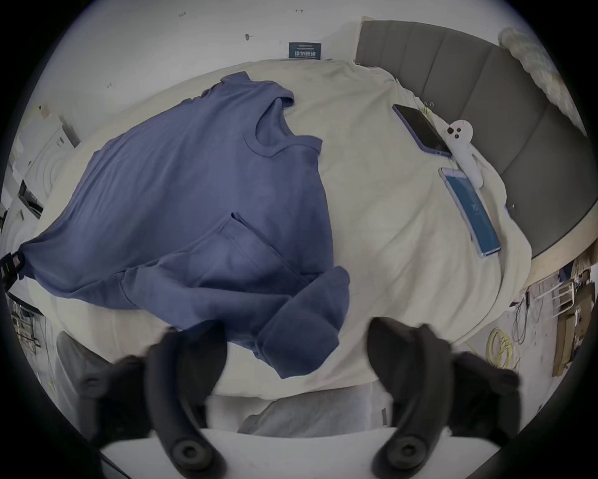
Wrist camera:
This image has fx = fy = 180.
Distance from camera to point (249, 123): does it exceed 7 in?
Yep
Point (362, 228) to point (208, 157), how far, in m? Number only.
0.220
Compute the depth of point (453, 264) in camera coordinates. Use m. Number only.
0.145
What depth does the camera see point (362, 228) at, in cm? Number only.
16.6
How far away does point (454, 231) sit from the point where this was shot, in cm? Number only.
16.2
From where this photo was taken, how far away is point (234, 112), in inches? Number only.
10.4
